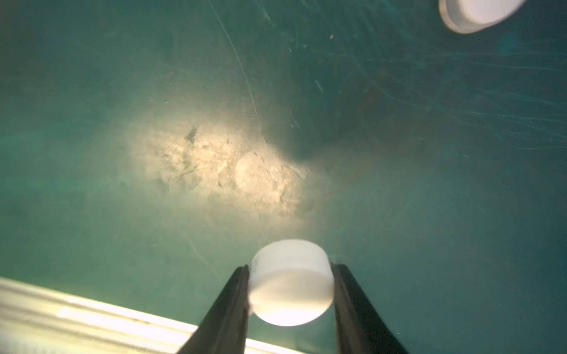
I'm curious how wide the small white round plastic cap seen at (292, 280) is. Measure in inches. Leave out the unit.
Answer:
1.4
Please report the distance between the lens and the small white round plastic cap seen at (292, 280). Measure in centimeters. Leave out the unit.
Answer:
7.7
